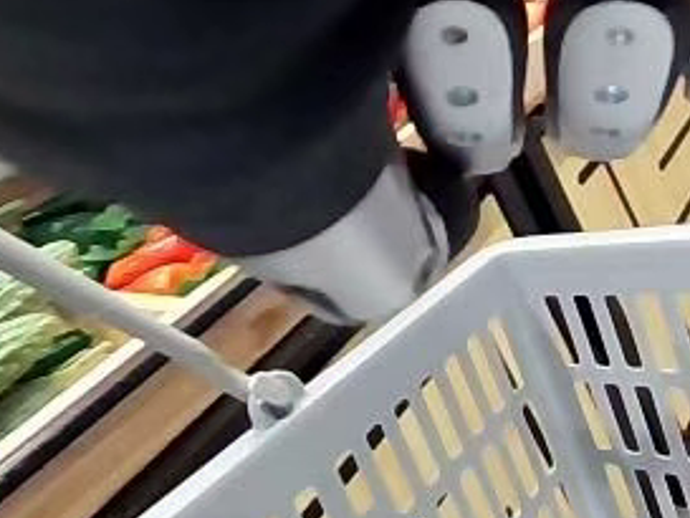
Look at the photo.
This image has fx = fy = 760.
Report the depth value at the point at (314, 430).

approximately 26 cm

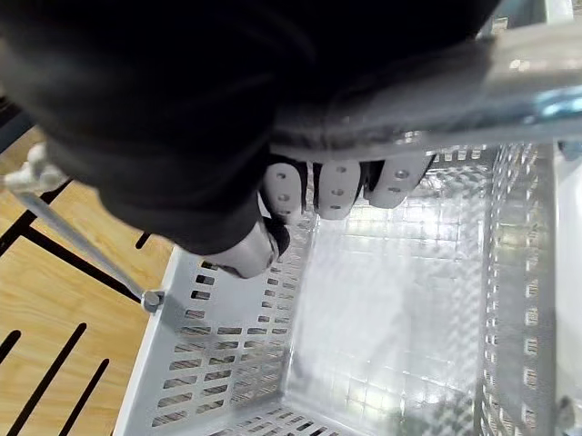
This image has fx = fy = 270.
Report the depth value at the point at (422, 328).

approximately 29 cm

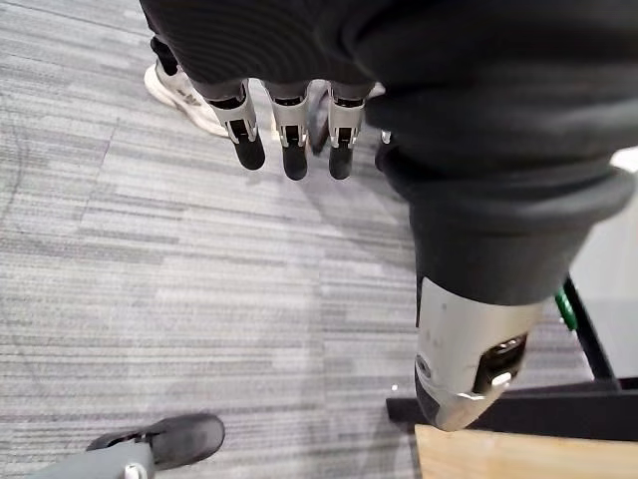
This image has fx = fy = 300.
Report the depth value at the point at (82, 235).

approximately 55 cm

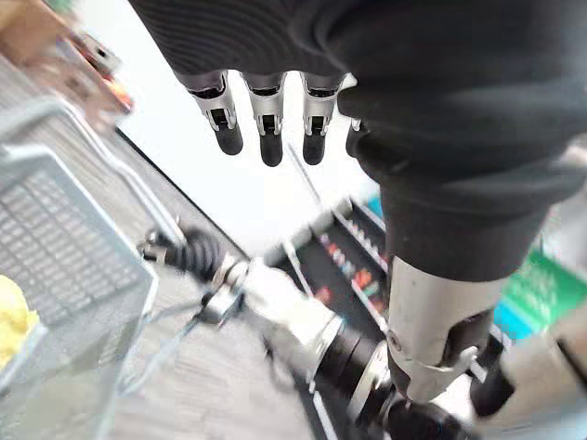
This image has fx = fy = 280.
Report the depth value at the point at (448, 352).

approximately 10 cm

